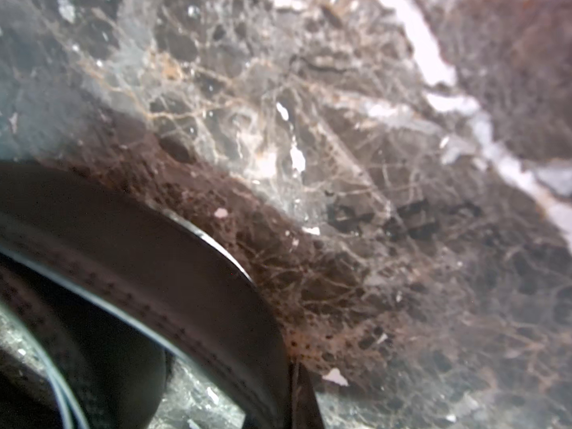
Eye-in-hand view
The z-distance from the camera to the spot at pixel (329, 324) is 9 cm.
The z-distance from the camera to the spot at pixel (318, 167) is 8 cm.
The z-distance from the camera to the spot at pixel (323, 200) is 8 cm.
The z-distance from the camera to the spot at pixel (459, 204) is 7 cm.
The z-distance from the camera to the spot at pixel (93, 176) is 9 cm.
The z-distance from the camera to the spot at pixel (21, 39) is 8 cm.
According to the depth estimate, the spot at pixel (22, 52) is 8 cm from the camera.
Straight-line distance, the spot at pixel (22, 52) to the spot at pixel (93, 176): 4 cm.
